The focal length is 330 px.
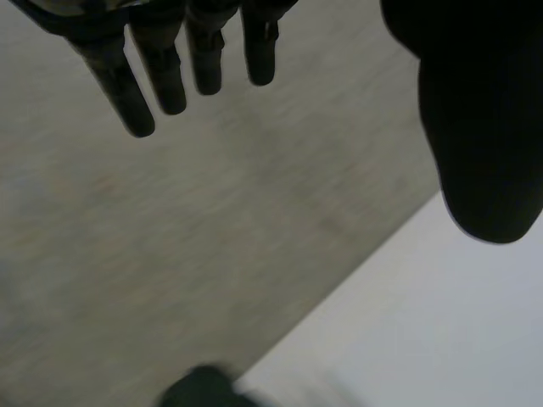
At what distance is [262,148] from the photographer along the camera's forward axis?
0.633m

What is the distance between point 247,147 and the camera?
62.4 centimetres

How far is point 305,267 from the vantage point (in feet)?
2.108

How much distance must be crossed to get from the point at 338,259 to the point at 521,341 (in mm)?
370

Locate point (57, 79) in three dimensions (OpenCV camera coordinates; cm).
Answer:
(-35.4, -21.0, 54.3)

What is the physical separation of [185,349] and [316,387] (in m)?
0.251

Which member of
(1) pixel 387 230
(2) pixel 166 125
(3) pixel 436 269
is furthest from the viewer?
(1) pixel 387 230

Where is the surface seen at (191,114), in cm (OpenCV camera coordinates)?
(-14.6, -16.5, 60.0)

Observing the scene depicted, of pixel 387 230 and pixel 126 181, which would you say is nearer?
pixel 126 181

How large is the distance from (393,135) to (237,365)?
55.6 centimetres

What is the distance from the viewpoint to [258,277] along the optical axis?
616 millimetres

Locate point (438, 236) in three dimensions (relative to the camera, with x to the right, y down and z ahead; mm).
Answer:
(282, 51, 564)

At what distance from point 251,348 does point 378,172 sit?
43.0 centimetres

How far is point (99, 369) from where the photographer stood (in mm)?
538

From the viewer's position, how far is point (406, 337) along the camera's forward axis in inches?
15.96

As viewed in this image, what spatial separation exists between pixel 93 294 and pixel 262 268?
28.7cm

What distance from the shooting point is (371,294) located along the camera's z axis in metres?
0.546

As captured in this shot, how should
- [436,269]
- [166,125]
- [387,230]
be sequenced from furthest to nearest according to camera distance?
[387,230] > [166,125] > [436,269]

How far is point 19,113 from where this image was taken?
52.6cm

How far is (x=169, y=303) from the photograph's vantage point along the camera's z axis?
572mm

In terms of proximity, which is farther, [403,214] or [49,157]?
[403,214]

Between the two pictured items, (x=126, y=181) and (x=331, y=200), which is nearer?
(x=126, y=181)

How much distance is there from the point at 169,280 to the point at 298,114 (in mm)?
394
